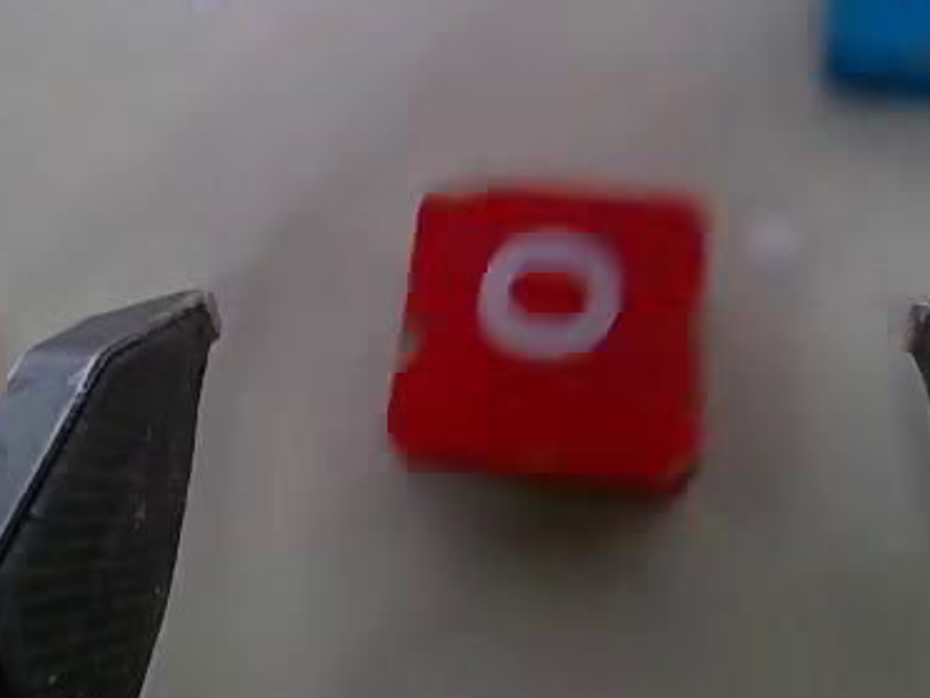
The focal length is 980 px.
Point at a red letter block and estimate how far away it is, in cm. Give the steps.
Position in the image: (548, 328)
Endpoints: (407, 328), (696, 346)
Span in pixels = sqrt((696 - 407)**2 + (346 - 328)**2) = 290 px
True span ~ 2.9 cm
Depth = focal length * true span / span in pixels = 980 * 2.9 / 290 = 9.8 cm
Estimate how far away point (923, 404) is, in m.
0.102
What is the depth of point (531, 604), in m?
0.101
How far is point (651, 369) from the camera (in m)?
0.096
